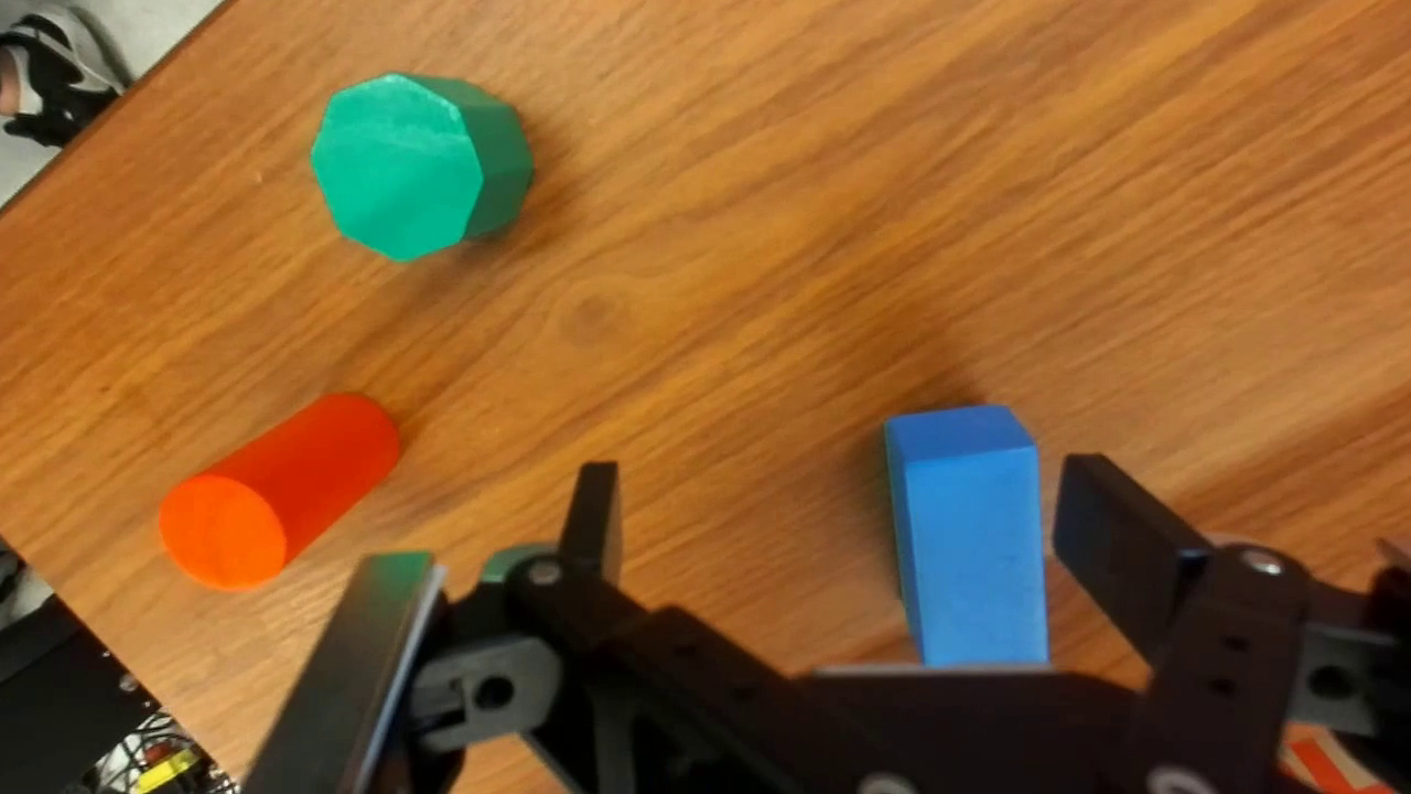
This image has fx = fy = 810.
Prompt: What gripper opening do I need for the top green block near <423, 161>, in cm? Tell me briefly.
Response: Close to 5.0 cm.

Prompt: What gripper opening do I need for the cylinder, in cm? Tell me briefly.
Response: Close to 2.9 cm.

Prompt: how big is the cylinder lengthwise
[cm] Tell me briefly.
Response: About 6.6 cm, I think.

